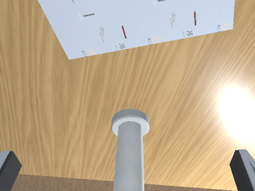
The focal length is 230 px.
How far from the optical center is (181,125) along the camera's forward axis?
0.560 metres

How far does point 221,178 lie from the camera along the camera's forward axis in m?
0.760

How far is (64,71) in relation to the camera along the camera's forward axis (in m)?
0.446

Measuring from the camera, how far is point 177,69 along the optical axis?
0.435 meters

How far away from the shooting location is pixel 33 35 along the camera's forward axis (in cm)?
39.4

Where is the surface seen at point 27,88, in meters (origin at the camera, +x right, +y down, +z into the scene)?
(-0.201, -0.016, 0.481)

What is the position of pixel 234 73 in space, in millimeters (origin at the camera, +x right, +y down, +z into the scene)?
(218, -45, 436)

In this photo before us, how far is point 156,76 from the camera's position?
450mm

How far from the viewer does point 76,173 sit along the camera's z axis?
2.415 ft

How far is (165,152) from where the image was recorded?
64.5 cm

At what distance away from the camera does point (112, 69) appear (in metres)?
0.440
